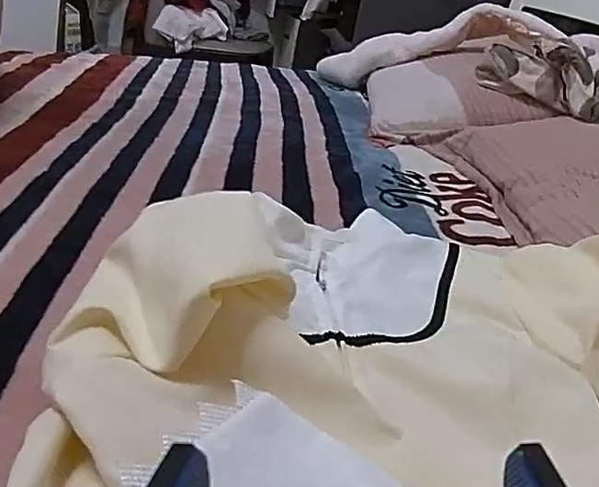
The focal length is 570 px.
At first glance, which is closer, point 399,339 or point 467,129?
point 399,339

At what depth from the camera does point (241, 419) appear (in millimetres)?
251

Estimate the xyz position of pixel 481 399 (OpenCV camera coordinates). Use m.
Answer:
(0.109, 0.092, 0.316)

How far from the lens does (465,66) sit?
945 millimetres

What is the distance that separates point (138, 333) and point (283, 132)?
0.60 meters

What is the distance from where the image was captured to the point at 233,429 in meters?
0.24

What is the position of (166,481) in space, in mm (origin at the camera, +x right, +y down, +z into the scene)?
(-27, 45, 100)

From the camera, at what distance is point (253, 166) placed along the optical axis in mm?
679

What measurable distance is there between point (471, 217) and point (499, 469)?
383 millimetres

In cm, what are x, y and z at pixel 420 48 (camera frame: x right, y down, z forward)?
(23.9, -40.6, 109.3)

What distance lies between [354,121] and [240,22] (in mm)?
1352

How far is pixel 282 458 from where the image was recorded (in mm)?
235

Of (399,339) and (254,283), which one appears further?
(399,339)

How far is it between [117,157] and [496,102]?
0.58 m

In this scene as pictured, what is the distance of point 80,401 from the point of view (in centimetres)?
24.1

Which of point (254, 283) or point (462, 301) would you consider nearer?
point (254, 283)

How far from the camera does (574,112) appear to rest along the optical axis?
76.2 centimetres

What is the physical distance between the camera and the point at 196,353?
0.28 metres

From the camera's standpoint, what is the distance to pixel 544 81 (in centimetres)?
81.2

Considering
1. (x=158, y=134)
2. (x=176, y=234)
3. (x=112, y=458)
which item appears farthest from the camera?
(x=158, y=134)

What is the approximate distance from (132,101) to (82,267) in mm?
554

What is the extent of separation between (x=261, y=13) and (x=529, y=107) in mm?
2066

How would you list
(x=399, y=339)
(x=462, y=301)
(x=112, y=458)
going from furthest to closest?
(x=462, y=301) > (x=399, y=339) > (x=112, y=458)
